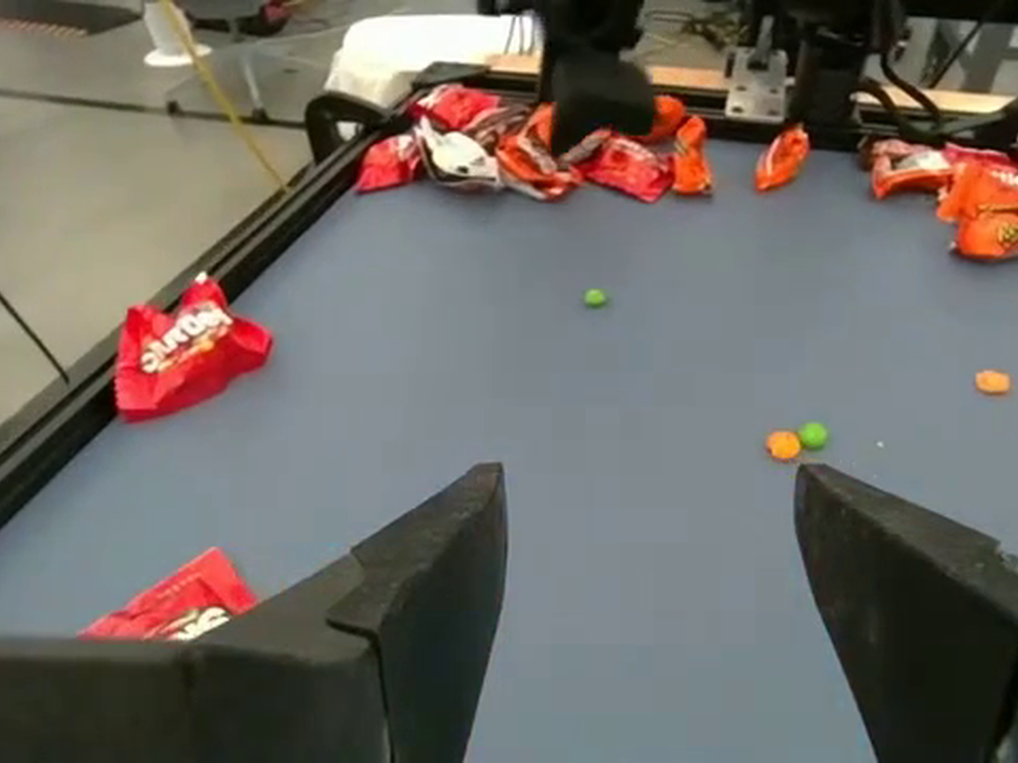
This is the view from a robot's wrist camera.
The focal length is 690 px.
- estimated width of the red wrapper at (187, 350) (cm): 4.6
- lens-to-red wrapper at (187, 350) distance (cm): 35.4
